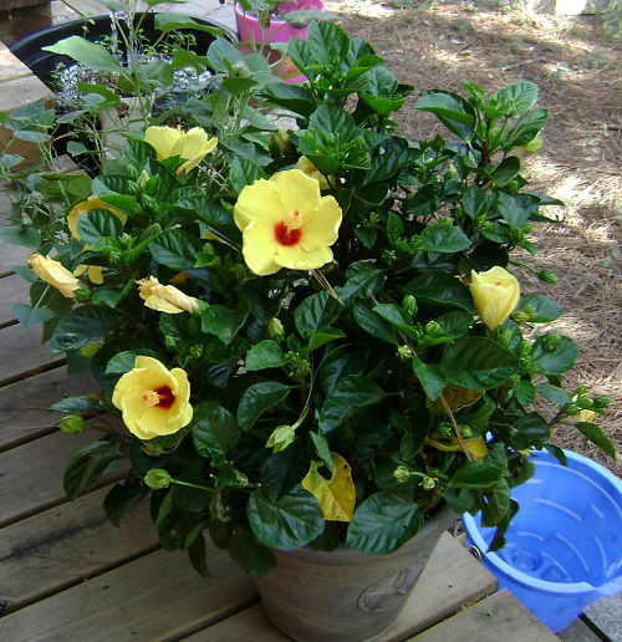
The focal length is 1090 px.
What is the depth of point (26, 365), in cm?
188.4
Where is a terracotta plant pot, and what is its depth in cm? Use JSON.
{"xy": [346, 589], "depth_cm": 141.2}
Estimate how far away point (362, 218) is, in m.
1.367
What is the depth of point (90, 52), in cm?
163.9
